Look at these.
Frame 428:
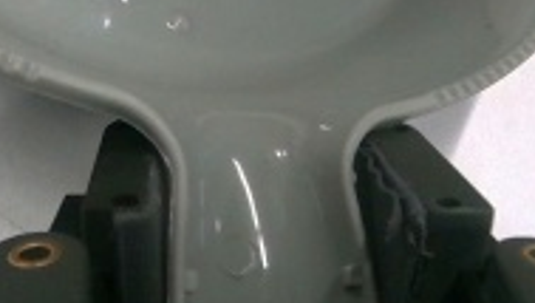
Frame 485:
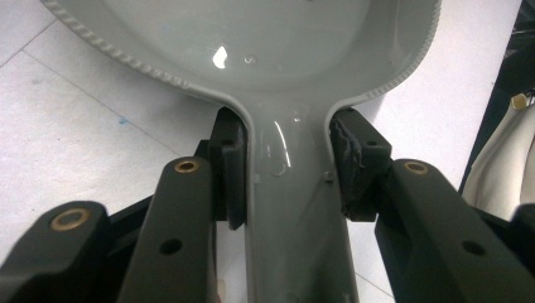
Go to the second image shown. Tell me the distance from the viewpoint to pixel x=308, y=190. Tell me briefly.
The picture puts pixel x=308, y=190 at a depth of 0.084 m.
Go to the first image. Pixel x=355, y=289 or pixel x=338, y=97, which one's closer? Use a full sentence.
Checking pixel x=338, y=97 against pixel x=355, y=289, the one with less depth is pixel x=355, y=289.
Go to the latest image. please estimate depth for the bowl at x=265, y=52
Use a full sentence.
The estimated depth of the bowl at x=265, y=52 from the camera is 0.119 m.
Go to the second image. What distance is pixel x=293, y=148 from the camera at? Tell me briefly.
The range from the camera to pixel x=293, y=148 is 0.090 m.
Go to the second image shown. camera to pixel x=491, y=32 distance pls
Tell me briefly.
In camera coordinates, pixel x=491, y=32 has a depth of 0.184 m.
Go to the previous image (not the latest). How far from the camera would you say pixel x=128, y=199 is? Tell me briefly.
The depth of pixel x=128, y=199 is 0.078 m.
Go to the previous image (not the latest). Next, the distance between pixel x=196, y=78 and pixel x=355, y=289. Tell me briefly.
Pixel x=196, y=78 and pixel x=355, y=289 are 0.053 m apart.
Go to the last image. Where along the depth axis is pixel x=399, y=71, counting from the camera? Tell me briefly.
Measured from the camera, pixel x=399, y=71 is 0.107 m away.
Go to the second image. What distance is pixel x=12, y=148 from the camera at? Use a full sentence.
Seen from the camera, pixel x=12, y=148 lies at a depth of 0.093 m.
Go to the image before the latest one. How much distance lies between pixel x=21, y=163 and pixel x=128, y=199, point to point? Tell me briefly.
The straight-line distance between pixel x=21, y=163 and pixel x=128, y=199 is 0.044 m.
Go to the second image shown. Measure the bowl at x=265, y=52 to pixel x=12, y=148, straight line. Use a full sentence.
The vector from the bowl at x=265, y=52 to pixel x=12, y=148 has a length of 0.099 m.
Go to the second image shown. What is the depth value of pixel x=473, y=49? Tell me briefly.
By my estimate, pixel x=473, y=49 is 0.175 m from the camera.
